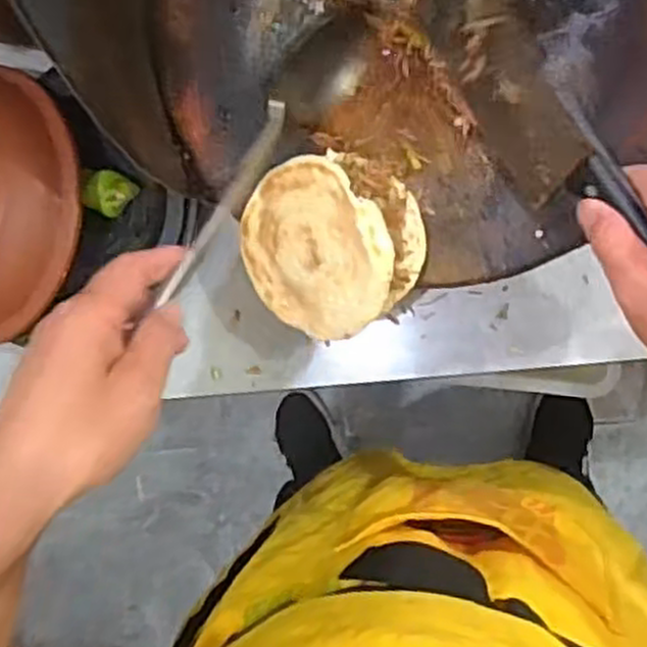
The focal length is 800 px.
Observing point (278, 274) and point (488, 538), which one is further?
point (488, 538)

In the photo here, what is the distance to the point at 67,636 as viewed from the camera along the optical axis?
147.1 centimetres

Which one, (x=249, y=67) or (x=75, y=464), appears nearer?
(x=75, y=464)

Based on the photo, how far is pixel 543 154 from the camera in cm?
45.7

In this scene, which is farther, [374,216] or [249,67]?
[249,67]

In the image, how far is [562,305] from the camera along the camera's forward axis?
0.58 meters

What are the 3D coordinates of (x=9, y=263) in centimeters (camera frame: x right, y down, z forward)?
(-21.6, -4.4, 55.9)

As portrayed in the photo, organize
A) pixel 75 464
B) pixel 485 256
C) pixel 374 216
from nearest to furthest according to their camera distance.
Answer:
pixel 75 464 < pixel 374 216 < pixel 485 256

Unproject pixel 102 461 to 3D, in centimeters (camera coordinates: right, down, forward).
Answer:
(-9.6, 5.9, 36.3)

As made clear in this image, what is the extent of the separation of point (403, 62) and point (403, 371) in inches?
8.80

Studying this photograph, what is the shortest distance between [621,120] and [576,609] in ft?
1.03

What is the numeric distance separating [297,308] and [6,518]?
223 millimetres

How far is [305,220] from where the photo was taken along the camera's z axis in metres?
0.49

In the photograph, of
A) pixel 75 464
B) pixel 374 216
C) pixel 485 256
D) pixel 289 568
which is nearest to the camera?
pixel 75 464

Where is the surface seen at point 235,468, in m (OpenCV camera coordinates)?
(-0.150, 0.243, 1.421)

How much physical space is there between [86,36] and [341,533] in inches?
15.57

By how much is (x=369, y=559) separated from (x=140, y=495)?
1012mm

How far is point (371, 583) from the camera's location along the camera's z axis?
52.9cm

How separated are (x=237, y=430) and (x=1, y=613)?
1069 mm

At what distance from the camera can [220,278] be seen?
621 millimetres

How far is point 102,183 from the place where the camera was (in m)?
0.58

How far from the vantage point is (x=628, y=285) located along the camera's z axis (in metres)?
0.39

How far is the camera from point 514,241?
1.656ft
